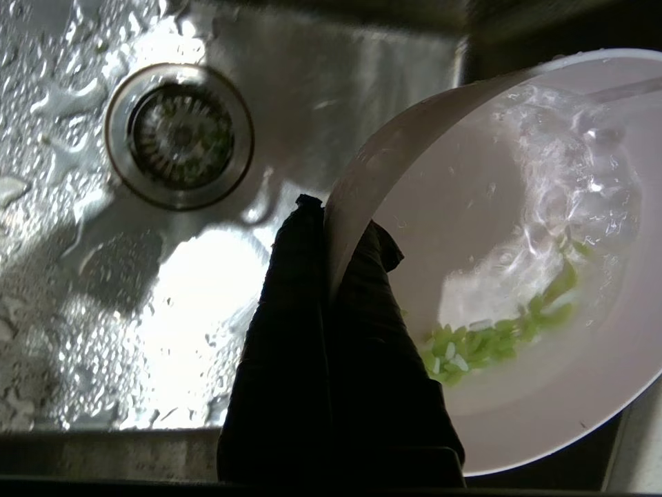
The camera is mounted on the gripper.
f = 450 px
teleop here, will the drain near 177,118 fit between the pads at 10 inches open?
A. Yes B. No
A.
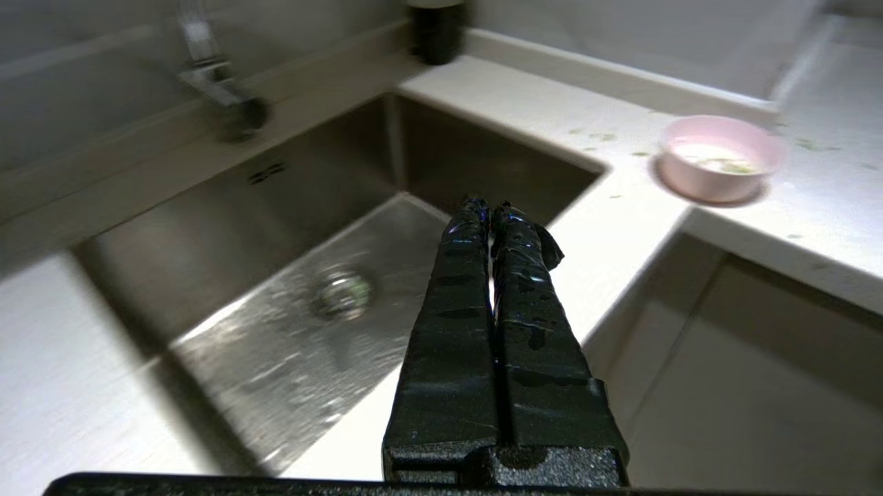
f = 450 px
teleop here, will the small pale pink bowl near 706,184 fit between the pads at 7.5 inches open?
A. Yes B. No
A.
